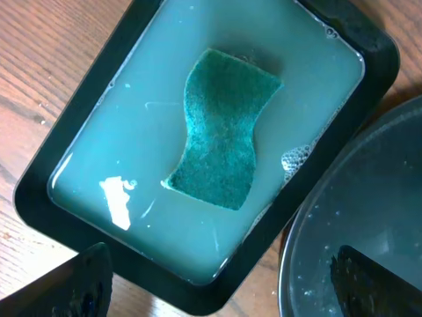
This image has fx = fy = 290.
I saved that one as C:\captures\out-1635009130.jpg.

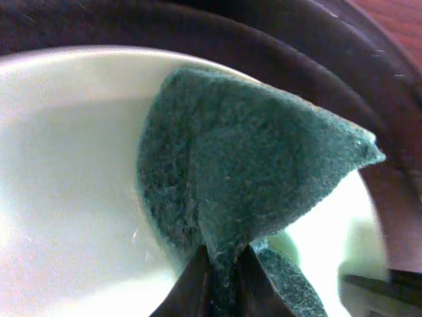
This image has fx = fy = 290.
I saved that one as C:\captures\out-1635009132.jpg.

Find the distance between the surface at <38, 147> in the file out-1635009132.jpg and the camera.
About 89 mm.
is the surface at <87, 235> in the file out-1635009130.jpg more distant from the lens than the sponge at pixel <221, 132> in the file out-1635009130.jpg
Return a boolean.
True
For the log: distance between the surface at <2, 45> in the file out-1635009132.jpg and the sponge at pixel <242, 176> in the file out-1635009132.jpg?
About 84 mm.
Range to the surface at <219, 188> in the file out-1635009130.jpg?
I'd say 219 mm.
